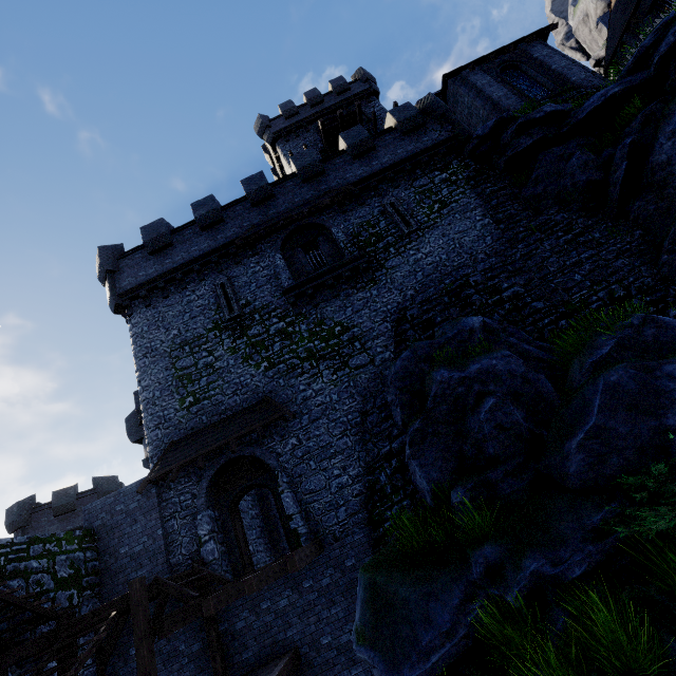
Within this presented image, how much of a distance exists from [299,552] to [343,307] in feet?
30.6

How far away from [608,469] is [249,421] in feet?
35.3

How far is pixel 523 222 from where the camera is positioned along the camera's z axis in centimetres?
1488

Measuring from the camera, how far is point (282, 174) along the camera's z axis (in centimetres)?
3278

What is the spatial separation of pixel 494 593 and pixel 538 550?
1.04 metres

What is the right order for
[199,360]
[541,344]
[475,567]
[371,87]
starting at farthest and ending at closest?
[371,87]
[199,360]
[541,344]
[475,567]

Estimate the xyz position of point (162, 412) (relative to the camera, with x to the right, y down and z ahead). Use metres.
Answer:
(-7.51, 3.18, 14.43)

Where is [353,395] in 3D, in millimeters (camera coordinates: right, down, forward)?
(600, 2254, 13234)

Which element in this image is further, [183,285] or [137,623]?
[183,285]

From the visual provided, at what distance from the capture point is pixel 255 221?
17672mm

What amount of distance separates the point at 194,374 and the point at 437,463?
10947 mm

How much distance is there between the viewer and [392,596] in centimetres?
673

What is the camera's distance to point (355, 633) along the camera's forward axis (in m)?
7.23

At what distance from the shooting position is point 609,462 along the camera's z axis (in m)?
6.50

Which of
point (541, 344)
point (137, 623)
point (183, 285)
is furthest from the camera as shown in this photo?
point (183, 285)

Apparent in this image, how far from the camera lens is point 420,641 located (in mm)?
5824

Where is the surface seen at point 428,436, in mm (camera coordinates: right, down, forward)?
(2417, 2643, 9047)

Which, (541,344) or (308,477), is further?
(308,477)

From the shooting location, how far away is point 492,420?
806 centimetres

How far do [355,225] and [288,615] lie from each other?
51.7 ft

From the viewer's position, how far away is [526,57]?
19688mm

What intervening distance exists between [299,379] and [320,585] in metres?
7.00

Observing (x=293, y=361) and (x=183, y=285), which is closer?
(x=293, y=361)
